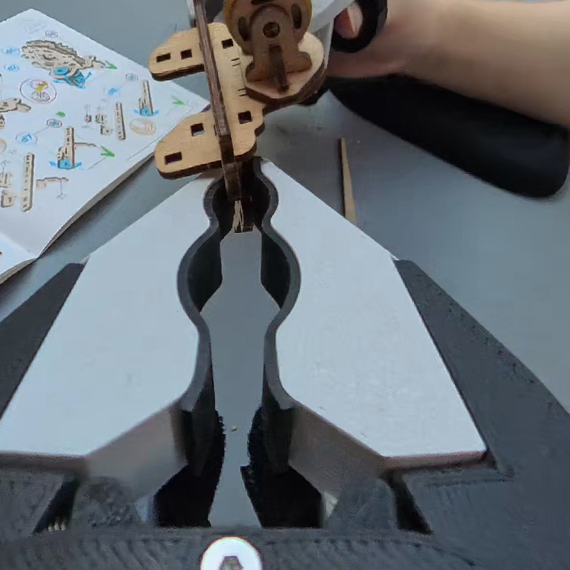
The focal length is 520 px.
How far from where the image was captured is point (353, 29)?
0.817 feet

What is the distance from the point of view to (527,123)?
1.223ft

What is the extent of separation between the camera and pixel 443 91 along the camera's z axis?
0.362 m

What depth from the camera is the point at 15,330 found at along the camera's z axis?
0.081 metres

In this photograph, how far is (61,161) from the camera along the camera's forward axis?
0.789 ft

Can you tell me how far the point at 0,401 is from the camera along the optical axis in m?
0.071

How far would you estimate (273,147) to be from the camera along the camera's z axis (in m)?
0.305

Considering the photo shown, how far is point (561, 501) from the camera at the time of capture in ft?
0.218

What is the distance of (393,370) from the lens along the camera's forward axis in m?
0.079
